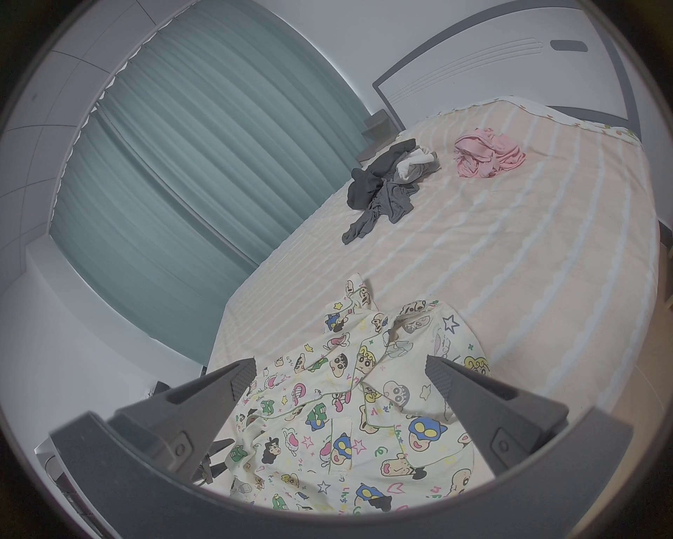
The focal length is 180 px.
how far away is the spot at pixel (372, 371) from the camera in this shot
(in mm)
277 millimeters
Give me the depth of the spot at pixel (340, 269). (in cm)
55.2 centimeters
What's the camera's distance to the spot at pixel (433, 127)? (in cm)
59.5 centimeters
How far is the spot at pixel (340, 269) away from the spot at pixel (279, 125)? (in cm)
136.2 centimeters
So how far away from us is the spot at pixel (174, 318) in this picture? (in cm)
153.7 centimeters
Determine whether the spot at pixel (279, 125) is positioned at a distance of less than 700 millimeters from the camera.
no
